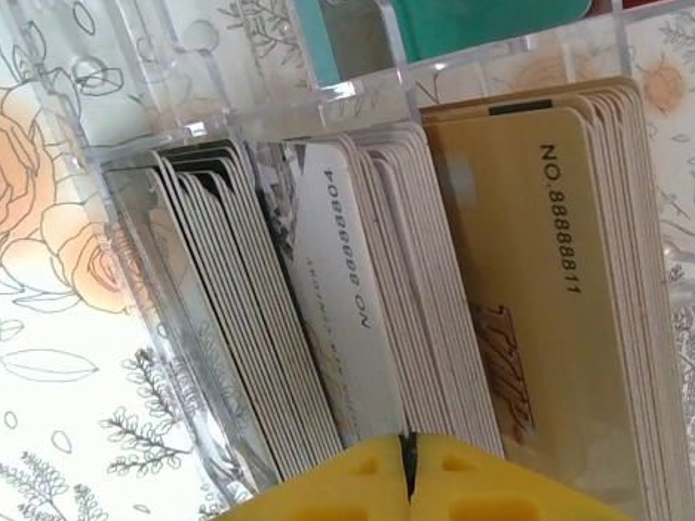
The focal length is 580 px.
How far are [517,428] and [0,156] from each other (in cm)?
12.9

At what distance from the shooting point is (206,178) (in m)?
0.104

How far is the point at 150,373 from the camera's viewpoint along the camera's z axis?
16.0 cm

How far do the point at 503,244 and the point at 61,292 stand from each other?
11.1 centimetres

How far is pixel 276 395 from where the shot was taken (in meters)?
0.113

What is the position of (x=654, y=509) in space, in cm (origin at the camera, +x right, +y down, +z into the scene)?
(5.0, 4.1, 9.0)

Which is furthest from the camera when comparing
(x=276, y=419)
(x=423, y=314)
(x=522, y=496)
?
(x=276, y=419)

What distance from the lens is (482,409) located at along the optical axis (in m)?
0.100

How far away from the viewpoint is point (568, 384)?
0.094m

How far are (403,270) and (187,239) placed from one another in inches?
1.56

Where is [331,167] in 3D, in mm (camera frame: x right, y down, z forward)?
(-2, -13, 83)

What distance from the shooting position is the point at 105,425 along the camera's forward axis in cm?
15.9

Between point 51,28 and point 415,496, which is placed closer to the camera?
point 415,496

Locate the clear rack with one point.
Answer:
(666, 39)

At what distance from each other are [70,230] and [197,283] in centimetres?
6.0

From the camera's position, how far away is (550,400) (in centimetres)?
9.9

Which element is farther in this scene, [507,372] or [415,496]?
[507,372]

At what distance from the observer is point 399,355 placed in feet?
0.293
